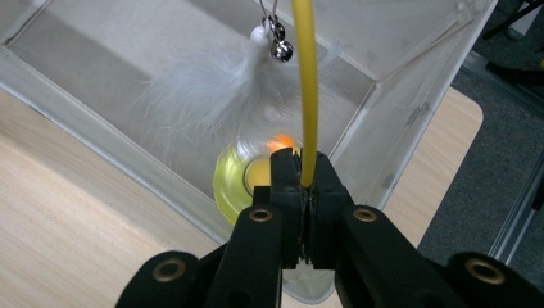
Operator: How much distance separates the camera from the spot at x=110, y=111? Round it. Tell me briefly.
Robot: 14 inches or so.
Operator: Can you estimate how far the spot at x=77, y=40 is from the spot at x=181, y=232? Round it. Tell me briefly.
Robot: Around 12 inches, point to point.
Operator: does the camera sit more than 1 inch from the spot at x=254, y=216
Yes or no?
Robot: Yes
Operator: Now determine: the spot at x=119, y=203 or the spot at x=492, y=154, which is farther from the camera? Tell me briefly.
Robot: the spot at x=492, y=154
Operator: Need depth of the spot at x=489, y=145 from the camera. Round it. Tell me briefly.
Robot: Roughly 42 inches from the viewpoint.
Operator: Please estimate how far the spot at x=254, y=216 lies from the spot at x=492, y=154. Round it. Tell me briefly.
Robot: approx 52 inches
